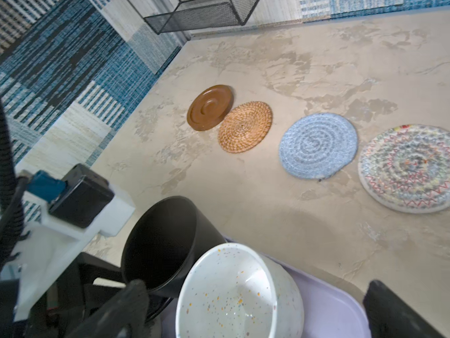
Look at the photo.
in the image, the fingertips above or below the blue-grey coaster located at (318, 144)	below
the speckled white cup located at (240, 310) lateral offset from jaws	0.015 meters to the left
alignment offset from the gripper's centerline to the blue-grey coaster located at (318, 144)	0.091 meters to the right and 0.027 meters down
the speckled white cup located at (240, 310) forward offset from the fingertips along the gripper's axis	0.100 meters
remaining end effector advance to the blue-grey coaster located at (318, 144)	0.232 meters
